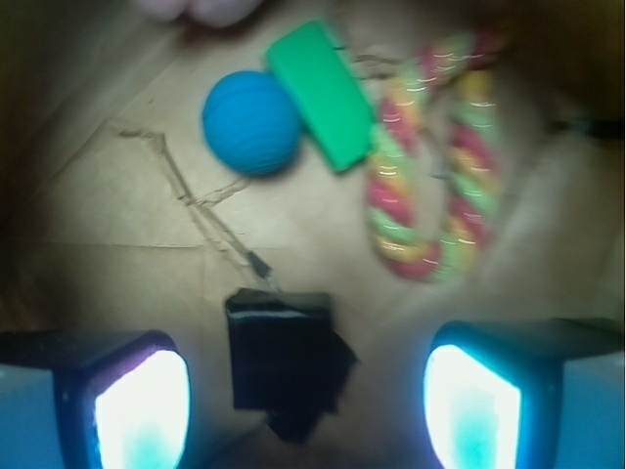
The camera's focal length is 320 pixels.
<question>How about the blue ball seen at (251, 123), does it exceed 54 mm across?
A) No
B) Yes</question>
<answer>A</answer>
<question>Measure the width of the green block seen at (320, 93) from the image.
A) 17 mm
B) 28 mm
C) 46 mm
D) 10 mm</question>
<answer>B</answer>
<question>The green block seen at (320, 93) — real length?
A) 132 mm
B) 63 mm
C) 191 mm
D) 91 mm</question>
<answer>B</answer>
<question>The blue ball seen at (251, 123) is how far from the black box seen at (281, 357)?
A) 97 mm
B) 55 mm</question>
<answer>A</answer>
